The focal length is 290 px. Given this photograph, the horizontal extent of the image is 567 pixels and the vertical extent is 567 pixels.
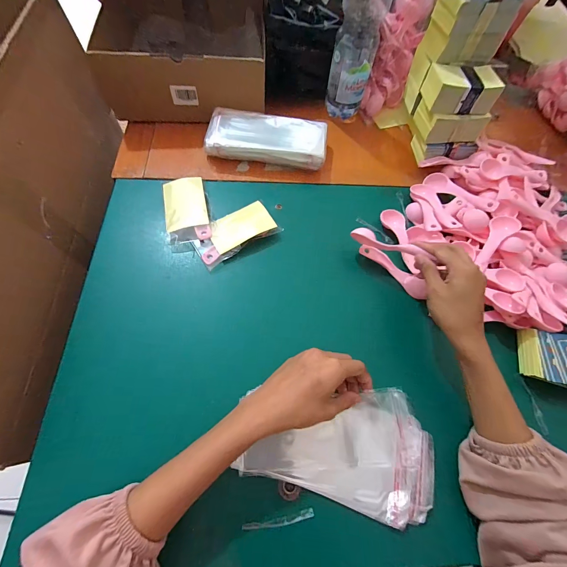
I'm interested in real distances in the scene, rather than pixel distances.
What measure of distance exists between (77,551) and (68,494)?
0.377 feet

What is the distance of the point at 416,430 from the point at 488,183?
0.387 metres

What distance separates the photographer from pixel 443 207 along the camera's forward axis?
430mm

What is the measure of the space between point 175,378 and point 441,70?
0.579 metres

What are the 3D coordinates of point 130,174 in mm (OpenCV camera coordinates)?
(-244, -173, 454)

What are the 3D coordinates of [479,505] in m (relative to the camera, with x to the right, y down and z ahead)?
(0.185, 0.210, 0.269)

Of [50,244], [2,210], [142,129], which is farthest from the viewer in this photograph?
[142,129]

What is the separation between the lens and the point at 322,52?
47.7 centimetres

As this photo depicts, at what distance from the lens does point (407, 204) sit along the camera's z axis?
460 mm

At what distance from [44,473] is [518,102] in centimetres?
99.9

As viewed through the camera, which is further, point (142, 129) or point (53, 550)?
point (142, 129)

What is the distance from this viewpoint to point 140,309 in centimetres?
37.1

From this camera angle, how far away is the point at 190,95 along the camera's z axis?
1.502 feet

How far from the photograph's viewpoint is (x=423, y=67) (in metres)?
0.457

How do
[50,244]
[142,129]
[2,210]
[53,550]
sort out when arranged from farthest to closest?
1. [142,129]
2. [50,244]
3. [2,210]
4. [53,550]

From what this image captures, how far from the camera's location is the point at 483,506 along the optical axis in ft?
0.874

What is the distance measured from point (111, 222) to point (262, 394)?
0.331 metres

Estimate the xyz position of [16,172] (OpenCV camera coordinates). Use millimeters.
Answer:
(-319, -132, 342)

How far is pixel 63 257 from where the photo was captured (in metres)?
0.412

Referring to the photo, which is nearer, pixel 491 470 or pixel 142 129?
pixel 491 470

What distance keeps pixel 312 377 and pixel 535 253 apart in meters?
0.393

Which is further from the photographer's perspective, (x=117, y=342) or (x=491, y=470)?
(x=117, y=342)

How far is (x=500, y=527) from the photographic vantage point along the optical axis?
0.833 feet
